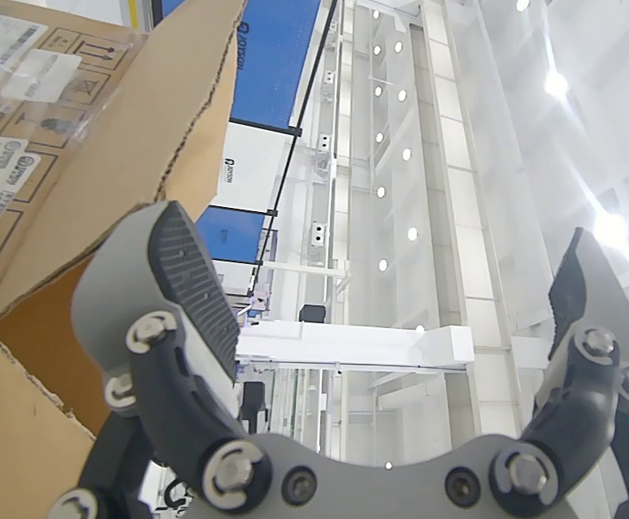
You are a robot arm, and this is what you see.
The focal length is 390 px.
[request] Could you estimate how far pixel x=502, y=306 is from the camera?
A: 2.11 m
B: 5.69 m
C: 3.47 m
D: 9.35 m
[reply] B
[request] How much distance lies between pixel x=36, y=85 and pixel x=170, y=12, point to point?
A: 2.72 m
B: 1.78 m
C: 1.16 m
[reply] A
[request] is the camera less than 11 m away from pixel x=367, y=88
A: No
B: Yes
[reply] B
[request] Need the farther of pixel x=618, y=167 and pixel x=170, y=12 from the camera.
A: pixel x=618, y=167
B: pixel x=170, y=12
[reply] A
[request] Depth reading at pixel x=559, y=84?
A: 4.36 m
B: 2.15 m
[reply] A
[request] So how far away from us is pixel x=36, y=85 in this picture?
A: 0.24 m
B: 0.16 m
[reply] A
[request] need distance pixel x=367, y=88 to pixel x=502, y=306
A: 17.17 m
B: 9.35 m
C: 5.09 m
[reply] C
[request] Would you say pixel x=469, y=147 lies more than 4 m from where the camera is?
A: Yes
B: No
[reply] A
